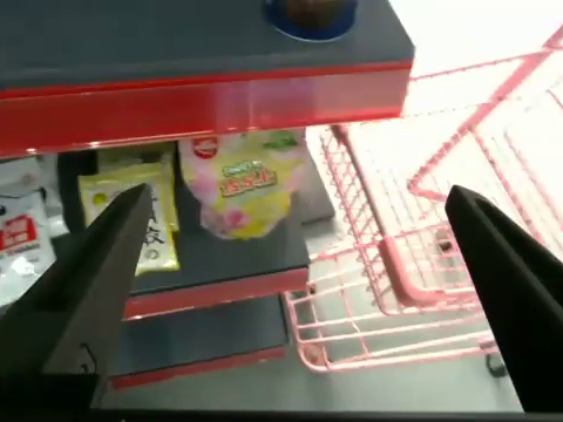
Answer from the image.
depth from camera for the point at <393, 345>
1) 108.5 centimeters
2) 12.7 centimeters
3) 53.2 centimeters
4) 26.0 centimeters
1

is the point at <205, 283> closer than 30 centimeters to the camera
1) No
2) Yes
1

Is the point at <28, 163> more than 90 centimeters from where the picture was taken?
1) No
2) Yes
1

